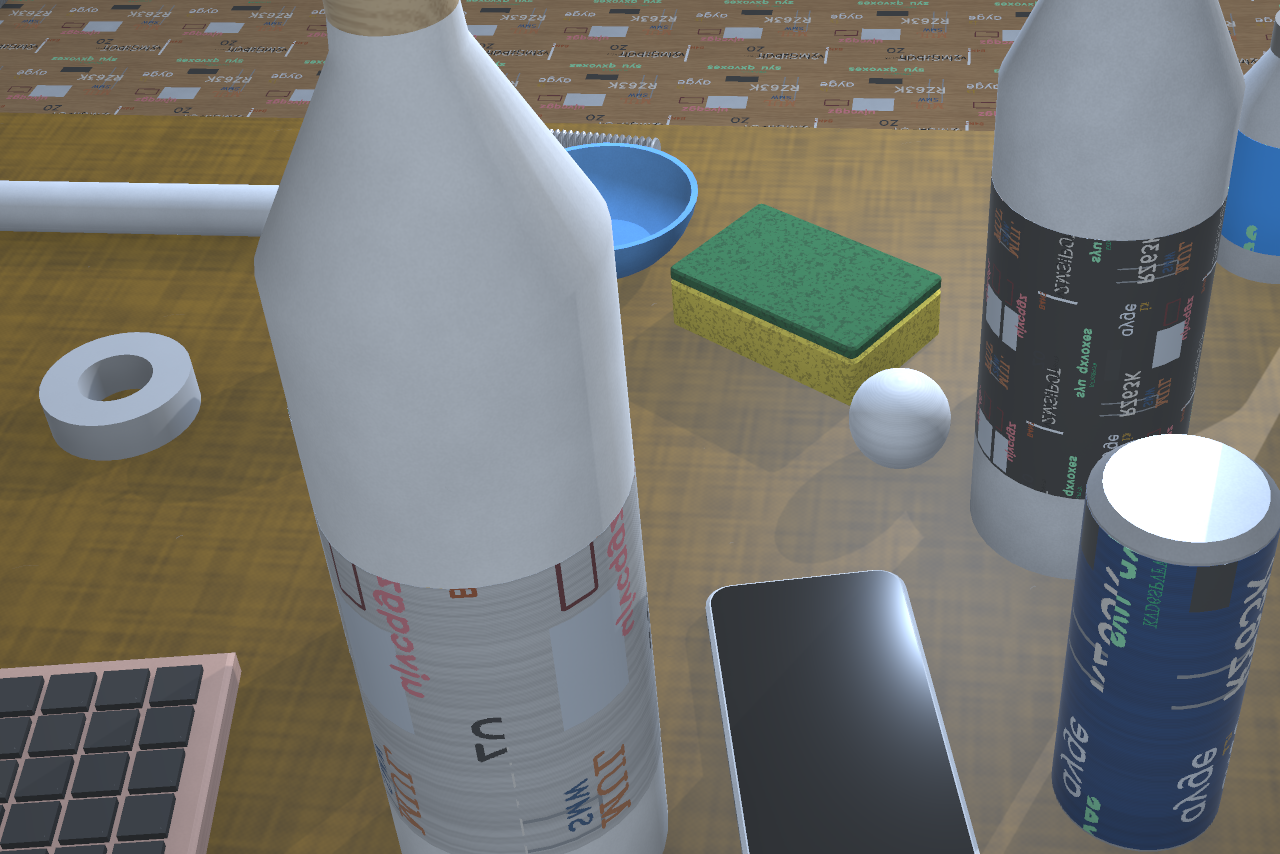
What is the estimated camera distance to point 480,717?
484 mm

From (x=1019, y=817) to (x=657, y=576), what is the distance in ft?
0.545

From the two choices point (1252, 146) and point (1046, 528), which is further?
point (1252, 146)

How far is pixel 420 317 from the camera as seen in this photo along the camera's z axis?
401mm

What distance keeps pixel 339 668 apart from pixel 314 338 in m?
0.261

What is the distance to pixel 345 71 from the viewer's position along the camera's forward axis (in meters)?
0.394

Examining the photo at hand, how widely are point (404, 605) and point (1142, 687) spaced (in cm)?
21.3

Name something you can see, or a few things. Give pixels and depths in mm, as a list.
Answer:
- sponge (806, 301): 744 mm
- ball (899, 418): 680 mm

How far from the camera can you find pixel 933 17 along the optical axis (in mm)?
2743

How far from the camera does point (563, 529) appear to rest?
1.481 ft

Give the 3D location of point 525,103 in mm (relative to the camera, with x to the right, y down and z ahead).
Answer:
(-27, -76, 419)

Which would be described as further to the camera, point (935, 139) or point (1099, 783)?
point (935, 139)

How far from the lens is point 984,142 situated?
890mm

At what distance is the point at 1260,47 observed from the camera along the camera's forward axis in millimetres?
2602

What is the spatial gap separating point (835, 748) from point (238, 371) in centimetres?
33.9

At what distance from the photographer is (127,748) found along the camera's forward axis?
1.979ft

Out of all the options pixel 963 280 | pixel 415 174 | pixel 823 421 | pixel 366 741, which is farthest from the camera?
pixel 963 280

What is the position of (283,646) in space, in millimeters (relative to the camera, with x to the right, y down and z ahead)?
(-132, 81, 656)
